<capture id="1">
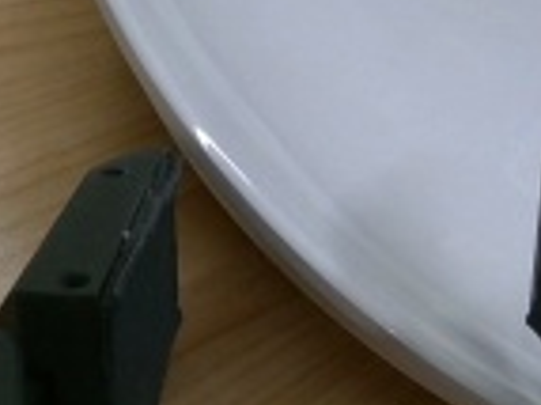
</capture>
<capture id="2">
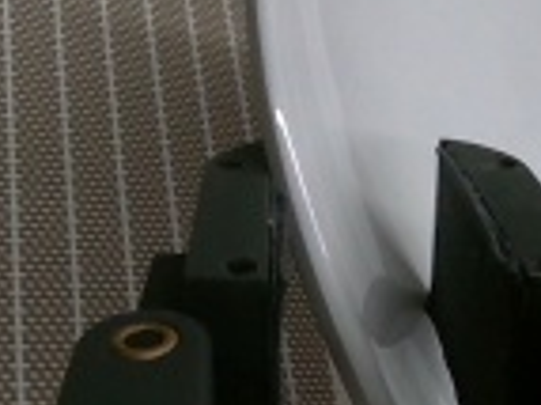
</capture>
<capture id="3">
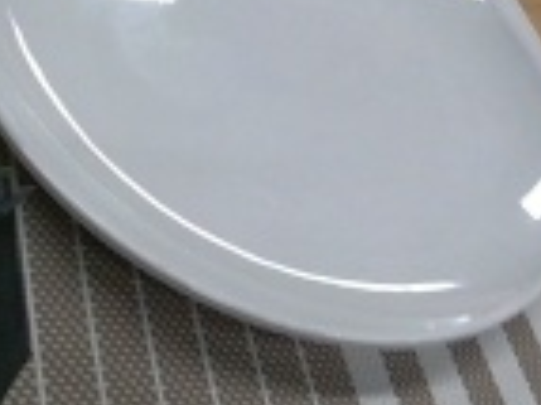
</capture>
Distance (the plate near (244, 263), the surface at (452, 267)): 6.6 cm.
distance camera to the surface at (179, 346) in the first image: 12.4 cm.
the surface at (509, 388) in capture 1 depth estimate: 10.0 cm.
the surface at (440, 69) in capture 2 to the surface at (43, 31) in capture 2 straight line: 10.1 cm.
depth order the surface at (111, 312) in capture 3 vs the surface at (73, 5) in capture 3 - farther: The surface at (73, 5) in capture 3.
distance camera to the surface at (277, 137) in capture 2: 9.3 cm.
